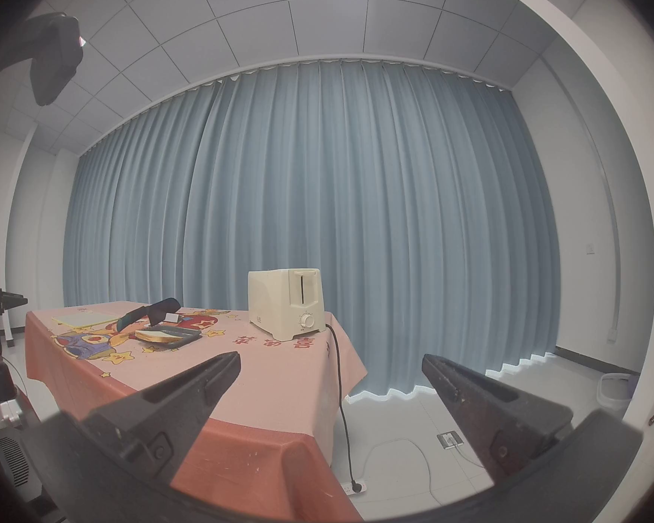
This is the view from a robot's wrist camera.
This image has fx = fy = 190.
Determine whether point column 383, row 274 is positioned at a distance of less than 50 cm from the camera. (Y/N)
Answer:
N
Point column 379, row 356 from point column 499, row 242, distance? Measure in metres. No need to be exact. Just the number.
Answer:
1.09
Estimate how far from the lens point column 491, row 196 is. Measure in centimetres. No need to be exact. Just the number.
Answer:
99
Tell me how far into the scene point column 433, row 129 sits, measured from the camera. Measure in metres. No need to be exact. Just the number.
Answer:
1.02
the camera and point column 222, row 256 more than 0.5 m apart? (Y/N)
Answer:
Y
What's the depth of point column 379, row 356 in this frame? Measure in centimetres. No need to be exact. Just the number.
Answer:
115
